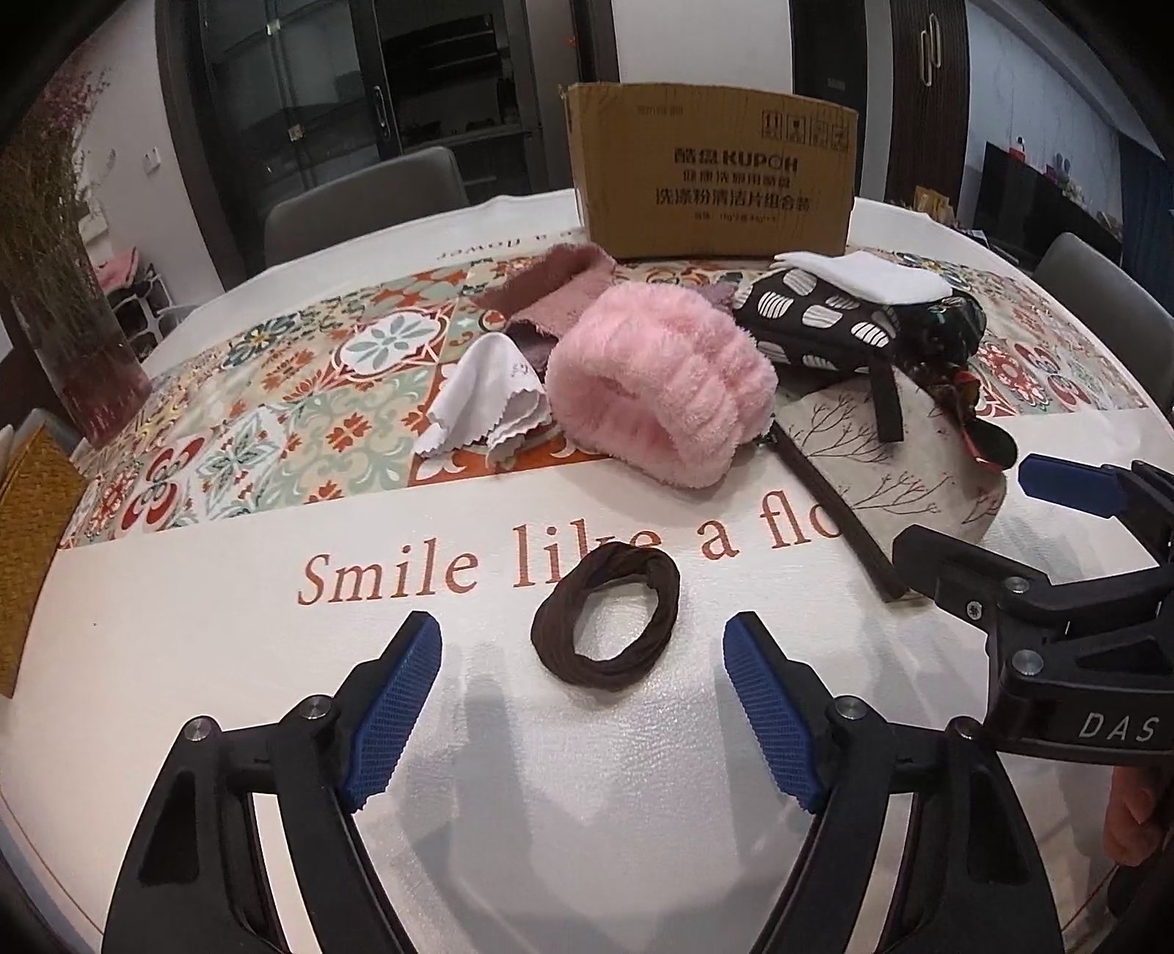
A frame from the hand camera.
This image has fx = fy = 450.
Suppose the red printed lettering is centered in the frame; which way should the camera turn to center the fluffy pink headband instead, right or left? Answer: Right
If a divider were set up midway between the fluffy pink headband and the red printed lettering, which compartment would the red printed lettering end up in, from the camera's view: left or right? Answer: Left
